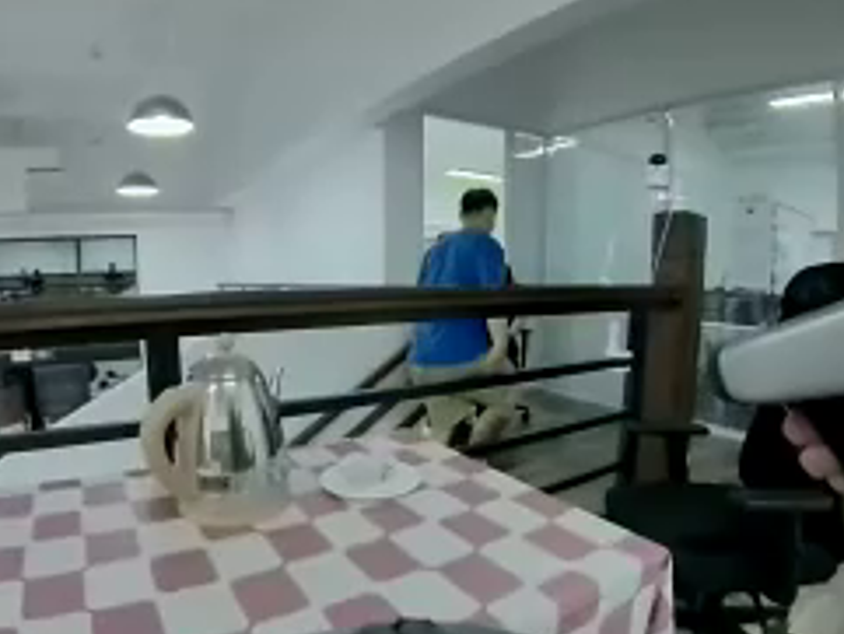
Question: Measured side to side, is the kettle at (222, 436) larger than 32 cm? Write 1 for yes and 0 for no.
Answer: 0

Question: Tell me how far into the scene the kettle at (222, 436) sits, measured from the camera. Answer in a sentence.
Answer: The kettle at (222, 436) appears at a camera distance of 65.9 cm.

